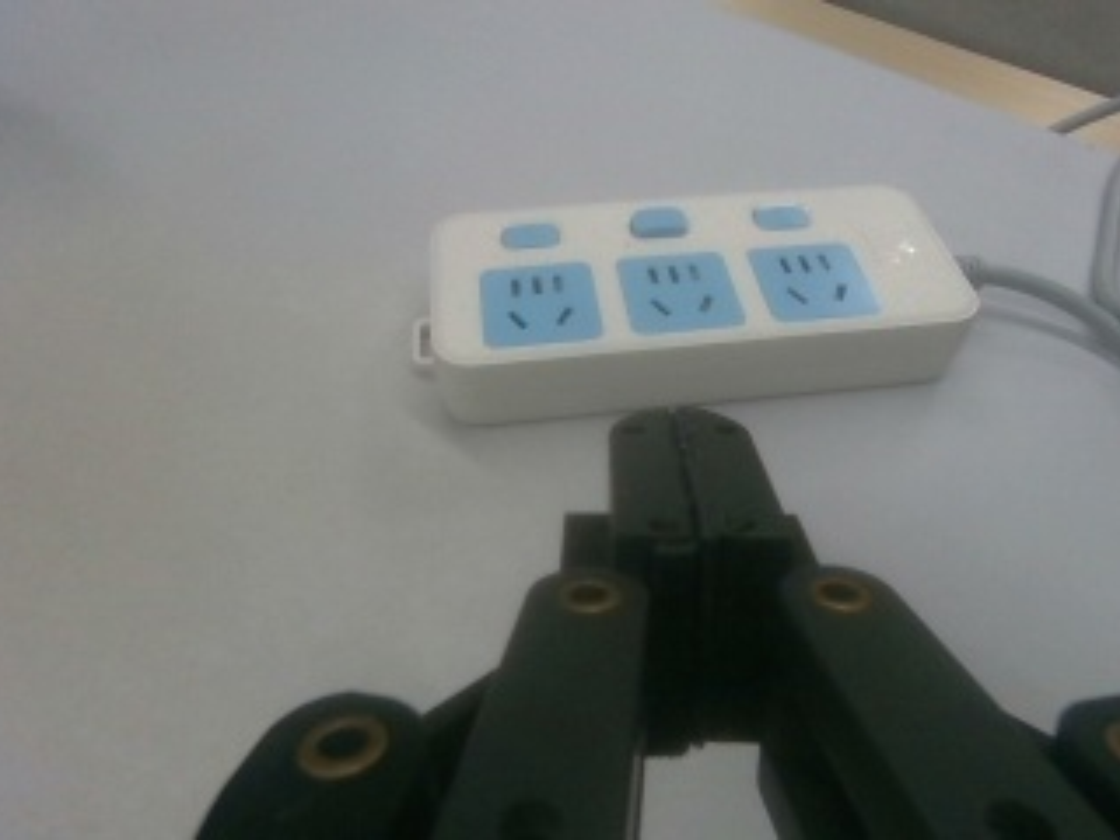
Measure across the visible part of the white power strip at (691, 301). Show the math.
Actual span ≈ 16.7 cm
Edges: (422, 323), (963, 279)
Apparent span = √((963 − 422)² + (323 − 279)²) = 543 px
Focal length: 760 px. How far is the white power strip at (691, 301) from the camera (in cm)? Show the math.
Depth = focal length × actual span / apparent span = 760 × 16.7 / 543 = 23.4 cm
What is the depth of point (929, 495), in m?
0.222
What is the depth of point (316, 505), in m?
0.215
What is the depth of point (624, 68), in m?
0.377
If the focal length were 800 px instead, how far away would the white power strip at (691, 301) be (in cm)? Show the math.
Depth = focal length × actual span / apparent span = 800 × 16.7 / 543 = 24.6 cm
